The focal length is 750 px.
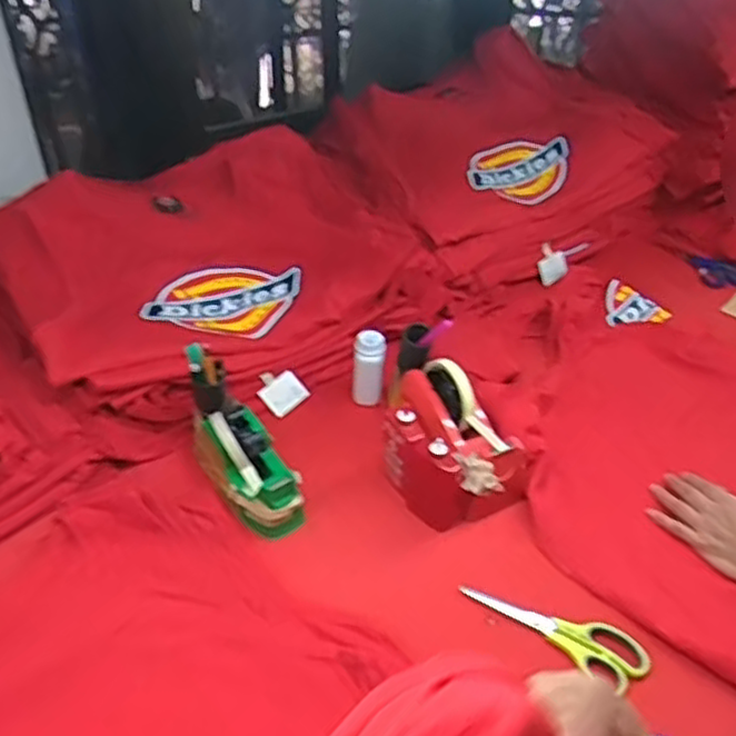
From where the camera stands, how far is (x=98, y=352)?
87.1cm

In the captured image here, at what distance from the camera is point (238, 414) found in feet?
2.771

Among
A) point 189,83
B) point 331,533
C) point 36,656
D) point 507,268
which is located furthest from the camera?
point 189,83

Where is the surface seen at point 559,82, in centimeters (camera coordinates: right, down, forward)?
(30.7, -45.6, 119.8)

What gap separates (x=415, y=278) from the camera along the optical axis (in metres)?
1.047

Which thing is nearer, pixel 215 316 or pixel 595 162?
pixel 215 316

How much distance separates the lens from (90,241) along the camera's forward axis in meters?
1.023

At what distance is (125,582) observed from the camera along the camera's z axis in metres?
0.740

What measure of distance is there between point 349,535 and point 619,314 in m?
0.589

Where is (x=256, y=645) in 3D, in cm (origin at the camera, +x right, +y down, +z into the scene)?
(-10.5, 26.0, 70.3)

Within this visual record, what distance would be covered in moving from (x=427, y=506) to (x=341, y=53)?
119.8 centimetres

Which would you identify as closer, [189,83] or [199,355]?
[199,355]

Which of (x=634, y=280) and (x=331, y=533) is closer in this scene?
(x=331, y=533)

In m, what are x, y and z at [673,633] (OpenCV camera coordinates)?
(0.304, 0.264, 0.746)

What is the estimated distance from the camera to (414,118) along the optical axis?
1274mm

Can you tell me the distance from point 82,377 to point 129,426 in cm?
7.8

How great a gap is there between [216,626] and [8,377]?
1.343 feet

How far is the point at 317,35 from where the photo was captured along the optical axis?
1660 millimetres

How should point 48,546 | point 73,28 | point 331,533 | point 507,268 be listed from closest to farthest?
point 48,546 → point 331,533 → point 507,268 → point 73,28

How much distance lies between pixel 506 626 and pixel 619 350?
496 mm

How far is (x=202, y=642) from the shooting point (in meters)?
0.706

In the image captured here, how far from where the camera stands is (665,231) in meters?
1.305

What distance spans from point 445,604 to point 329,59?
1331mm
